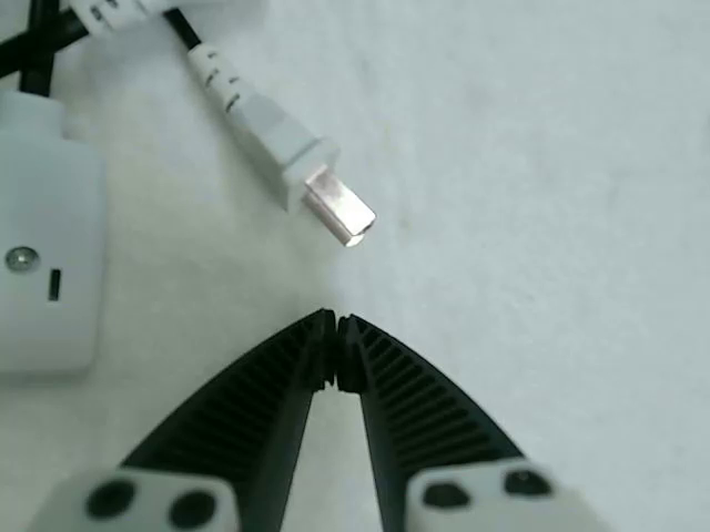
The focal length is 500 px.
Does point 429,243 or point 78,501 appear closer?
point 78,501

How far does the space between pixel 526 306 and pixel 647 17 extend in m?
0.07

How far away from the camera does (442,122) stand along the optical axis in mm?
118

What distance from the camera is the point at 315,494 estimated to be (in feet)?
0.45

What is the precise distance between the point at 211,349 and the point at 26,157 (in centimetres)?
5.7

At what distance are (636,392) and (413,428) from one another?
0.270 ft

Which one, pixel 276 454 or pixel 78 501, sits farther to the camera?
pixel 276 454

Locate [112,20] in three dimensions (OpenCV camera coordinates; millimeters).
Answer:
(-48, -46, 94)

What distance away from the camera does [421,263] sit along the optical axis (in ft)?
0.41

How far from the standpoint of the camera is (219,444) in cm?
8.3

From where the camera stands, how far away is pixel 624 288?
0.429ft

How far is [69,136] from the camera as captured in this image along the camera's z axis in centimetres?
11.2

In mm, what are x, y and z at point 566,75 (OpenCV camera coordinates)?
(47, -45, 119)

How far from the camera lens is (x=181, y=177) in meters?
0.12

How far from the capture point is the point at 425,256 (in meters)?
0.12

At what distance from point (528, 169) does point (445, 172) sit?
0.02 meters

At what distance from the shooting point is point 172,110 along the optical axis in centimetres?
11.3

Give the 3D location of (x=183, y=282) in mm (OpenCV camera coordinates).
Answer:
(-44, 4, 121)

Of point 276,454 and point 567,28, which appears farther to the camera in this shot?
point 567,28

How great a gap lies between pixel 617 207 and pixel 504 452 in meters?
0.07

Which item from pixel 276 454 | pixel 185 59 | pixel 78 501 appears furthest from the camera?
pixel 185 59

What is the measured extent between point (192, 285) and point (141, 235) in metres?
0.02

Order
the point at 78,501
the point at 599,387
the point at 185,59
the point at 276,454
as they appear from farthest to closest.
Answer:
1. the point at 599,387
2. the point at 185,59
3. the point at 276,454
4. the point at 78,501
